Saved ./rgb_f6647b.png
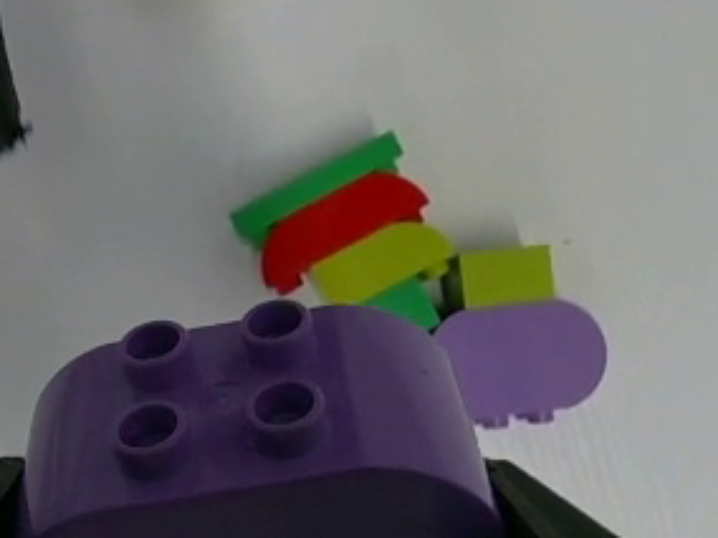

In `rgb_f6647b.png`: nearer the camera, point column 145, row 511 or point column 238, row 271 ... point column 145, row 511
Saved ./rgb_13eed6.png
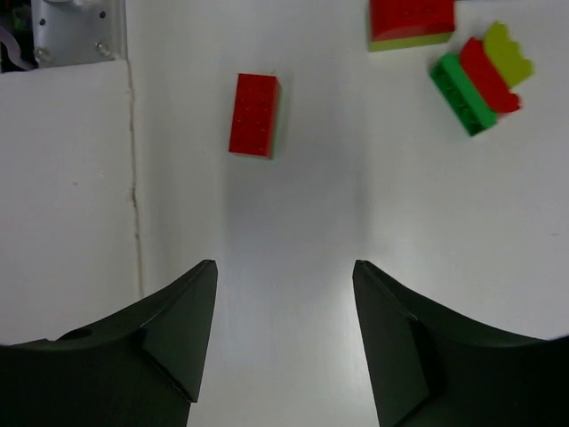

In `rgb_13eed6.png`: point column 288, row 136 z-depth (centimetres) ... 30.3
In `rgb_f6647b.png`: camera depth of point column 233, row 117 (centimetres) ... 37.3
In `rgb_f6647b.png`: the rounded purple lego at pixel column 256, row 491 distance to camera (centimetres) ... 10.8
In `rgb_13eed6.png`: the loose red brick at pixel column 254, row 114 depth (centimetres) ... 27.8
